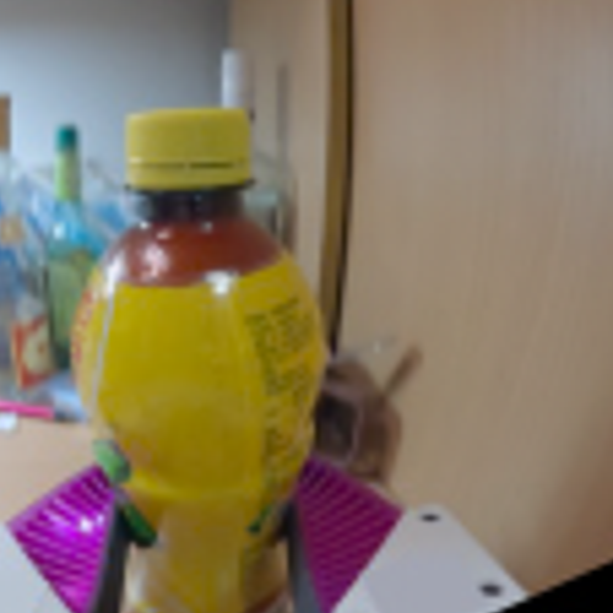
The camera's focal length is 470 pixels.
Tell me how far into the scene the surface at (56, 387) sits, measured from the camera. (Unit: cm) About 39.2 cm from the camera.
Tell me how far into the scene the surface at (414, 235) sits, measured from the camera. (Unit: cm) About 30.3 cm from the camera.
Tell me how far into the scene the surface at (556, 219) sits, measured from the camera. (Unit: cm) About 20.0 cm from the camera.
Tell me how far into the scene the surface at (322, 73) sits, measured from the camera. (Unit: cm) About 33.9 cm from the camera.
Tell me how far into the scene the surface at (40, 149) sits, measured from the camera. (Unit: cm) About 56.0 cm from the camera.
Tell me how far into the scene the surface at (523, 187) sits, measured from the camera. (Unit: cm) About 21.5 cm from the camera.
